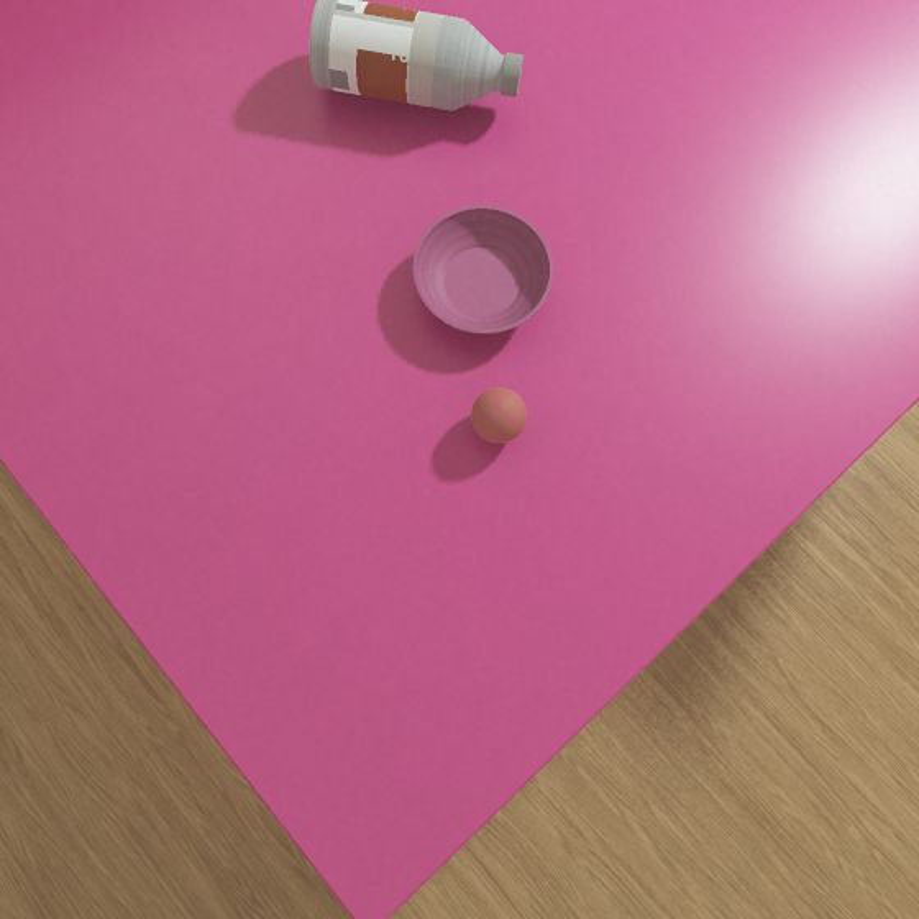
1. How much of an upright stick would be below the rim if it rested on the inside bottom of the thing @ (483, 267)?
2.2 centimeters
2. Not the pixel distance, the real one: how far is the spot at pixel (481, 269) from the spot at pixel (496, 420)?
13.5 centimeters
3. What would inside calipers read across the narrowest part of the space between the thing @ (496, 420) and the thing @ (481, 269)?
4.1 centimeters
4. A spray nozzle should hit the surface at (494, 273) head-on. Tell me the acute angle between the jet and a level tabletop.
90°
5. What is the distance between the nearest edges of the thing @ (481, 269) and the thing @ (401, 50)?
9.0 centimeters
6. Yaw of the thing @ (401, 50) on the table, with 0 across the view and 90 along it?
10°
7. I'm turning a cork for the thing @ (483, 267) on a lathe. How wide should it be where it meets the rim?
9.8 centimeters
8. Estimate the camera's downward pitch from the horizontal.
76°
